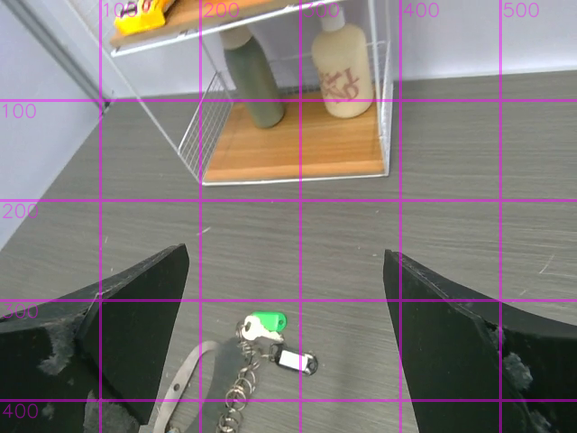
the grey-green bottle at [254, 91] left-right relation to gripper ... left
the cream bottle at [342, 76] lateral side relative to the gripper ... right
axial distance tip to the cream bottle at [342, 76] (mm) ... 379
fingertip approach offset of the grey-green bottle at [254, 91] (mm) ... 409
